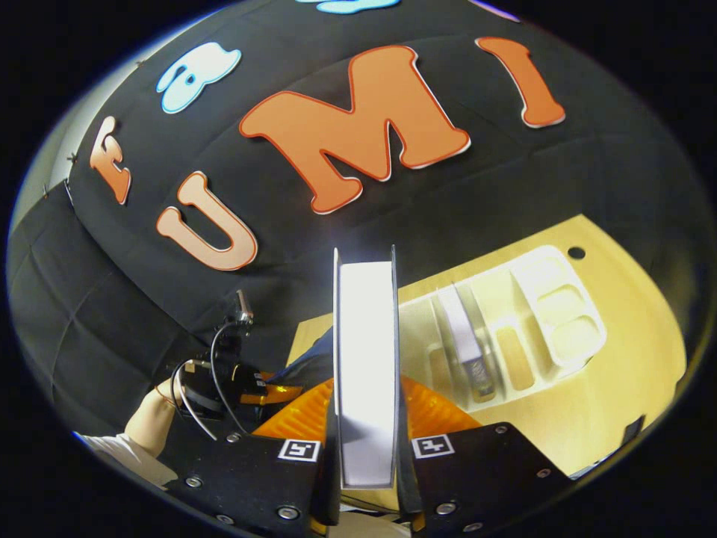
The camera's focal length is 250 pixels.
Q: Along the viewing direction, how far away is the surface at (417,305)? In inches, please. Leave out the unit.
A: 18.5
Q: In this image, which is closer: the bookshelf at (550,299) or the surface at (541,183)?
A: bookshelf at (550,299)
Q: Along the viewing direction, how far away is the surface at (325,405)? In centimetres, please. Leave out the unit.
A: 10.5
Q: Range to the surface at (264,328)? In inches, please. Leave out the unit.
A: 30.6
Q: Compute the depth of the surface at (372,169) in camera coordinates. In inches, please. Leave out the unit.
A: 17.3
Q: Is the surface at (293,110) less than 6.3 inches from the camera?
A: no
